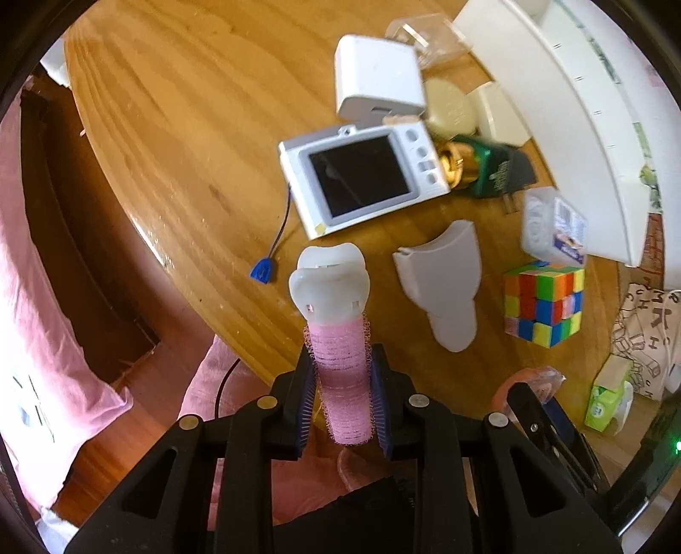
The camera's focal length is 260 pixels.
Between the white box at (379, 83) and pixel (301, 344), the object deeper in the scene is pixel (301, 344).
Measured from the camera, the farther of the white cap at (334, 307) and pixel (246, 293) is pixel (246, 293).
The depth of the green bottle at (490, 168) is one hundred twenty-four millimetres.
The z-distance from the camera to the white curved cover at (445, 284) is one hundred forty-nine millimetres.
